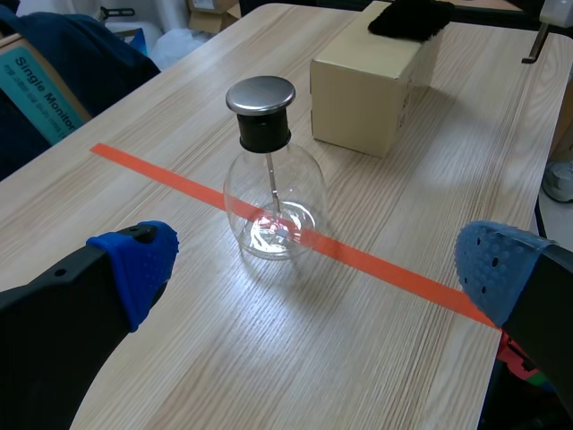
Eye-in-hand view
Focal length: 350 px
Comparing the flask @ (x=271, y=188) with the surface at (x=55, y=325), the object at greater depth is the flask @ (x=271, y=188).
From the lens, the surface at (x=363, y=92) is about 36 cm away.
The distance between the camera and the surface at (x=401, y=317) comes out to 29 cm.
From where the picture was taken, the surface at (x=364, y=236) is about 35 cm away.
